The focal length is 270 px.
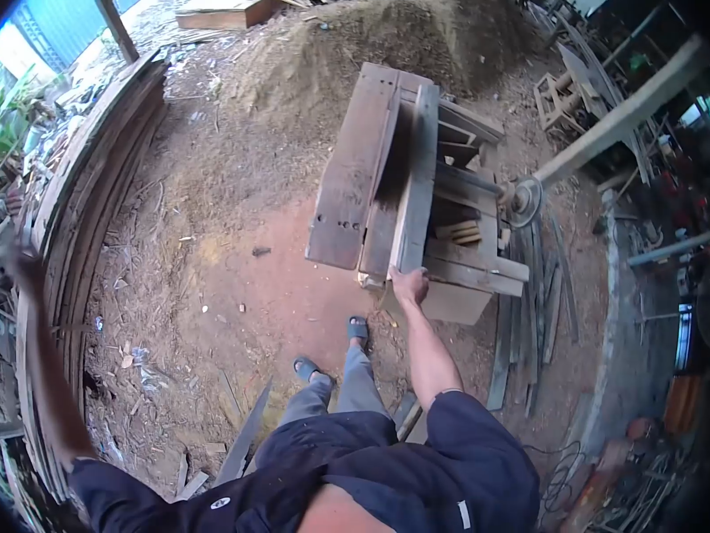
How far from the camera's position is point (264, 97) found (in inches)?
56.51

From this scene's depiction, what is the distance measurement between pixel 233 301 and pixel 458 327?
1.289 meters

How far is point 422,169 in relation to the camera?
2.540ft

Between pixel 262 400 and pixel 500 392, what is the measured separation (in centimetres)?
141.7

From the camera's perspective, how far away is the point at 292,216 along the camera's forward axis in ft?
4.930

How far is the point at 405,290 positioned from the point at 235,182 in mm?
1406

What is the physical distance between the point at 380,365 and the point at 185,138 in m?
2.001

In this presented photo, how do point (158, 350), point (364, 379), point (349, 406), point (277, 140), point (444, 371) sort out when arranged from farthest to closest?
1. point (277, 140)
2. point (158, 350)
3. point (364, 379)
4. point (349, 406)
5. point (444, 371)

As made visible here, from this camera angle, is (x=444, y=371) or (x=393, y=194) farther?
(x=393, y=194)

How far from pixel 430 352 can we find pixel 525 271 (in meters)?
0.643

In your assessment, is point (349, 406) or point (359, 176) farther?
point (359, 176)

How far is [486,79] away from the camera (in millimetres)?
1991

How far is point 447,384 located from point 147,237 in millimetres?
1790

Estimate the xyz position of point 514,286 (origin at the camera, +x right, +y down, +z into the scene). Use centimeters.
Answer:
(57.2, 7.2, 85.5)

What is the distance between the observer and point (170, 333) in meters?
1.290

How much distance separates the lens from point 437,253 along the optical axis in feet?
2.731

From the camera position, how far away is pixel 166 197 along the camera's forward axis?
1.418 meters

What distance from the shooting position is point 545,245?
166.0 cm

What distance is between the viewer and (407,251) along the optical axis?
2.326 feet

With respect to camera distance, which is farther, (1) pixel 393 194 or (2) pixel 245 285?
(2) pixel 245 285

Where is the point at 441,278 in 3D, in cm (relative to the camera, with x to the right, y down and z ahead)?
(27.5, 3.9, 84.2)

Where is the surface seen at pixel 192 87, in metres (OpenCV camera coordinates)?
(-1.369, -1.520, 1.637)

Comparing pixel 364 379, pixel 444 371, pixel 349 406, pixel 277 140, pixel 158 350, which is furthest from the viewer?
pixel 277 140
